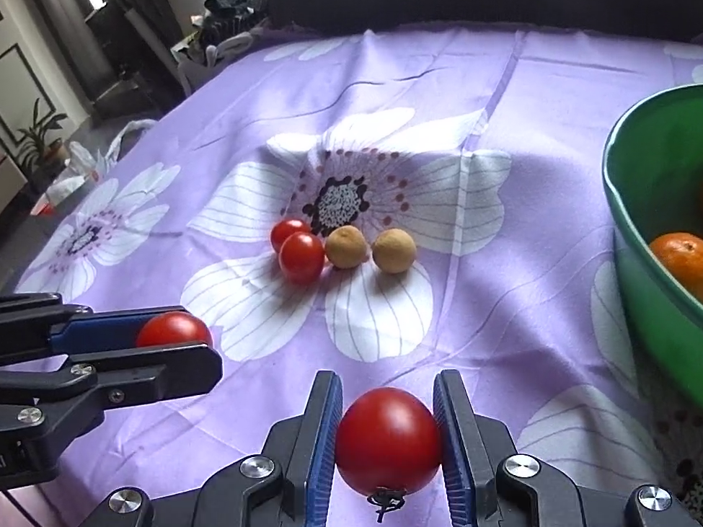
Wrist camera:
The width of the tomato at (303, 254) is 0.029m.
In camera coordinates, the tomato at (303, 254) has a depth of 0.266m.
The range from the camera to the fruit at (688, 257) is 0.171m.
